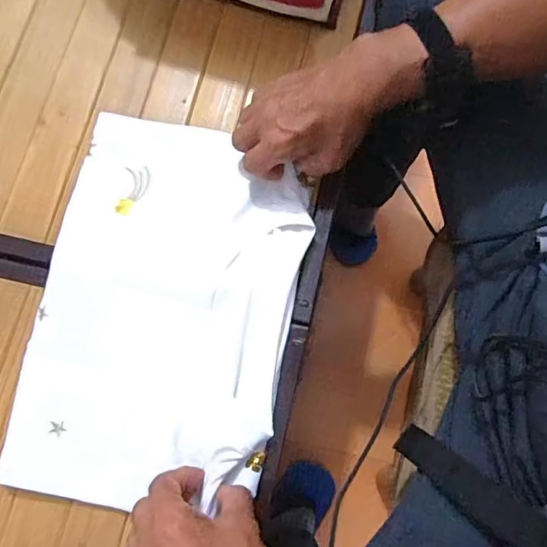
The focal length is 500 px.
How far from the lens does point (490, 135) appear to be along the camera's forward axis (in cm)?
46.7

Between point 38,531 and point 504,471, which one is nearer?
point 504,471

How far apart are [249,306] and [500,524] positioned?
0.27m

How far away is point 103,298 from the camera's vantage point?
0.47 m

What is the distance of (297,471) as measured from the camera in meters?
0.78

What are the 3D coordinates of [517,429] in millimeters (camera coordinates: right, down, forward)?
(190, 120, 370)

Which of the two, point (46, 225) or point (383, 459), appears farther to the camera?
point (383, 459)

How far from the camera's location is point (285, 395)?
0.46 metres

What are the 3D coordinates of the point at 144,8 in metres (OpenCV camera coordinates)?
(-0.139, -0.293, 0.556)

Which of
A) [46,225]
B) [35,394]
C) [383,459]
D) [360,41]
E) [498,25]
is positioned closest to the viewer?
[498,25]

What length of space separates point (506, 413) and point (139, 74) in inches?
19.35

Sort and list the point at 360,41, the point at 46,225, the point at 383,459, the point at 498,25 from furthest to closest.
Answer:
the point at 383,459 → the point at 46,225 → the point at 360,41 → the point at 498,25

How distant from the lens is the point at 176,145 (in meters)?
0.49

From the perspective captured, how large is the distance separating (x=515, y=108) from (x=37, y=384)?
1.673ft

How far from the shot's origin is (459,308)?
48.8 cm

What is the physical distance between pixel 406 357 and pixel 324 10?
561 mm

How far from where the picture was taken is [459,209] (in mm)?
486

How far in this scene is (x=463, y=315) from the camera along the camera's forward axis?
1.585 feet

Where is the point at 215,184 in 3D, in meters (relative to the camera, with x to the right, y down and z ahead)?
(-0.053, -0.088, 0.487)

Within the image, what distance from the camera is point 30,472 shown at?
17.80 inches

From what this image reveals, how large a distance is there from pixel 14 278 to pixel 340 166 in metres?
0.33

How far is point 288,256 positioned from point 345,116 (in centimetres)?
14.6
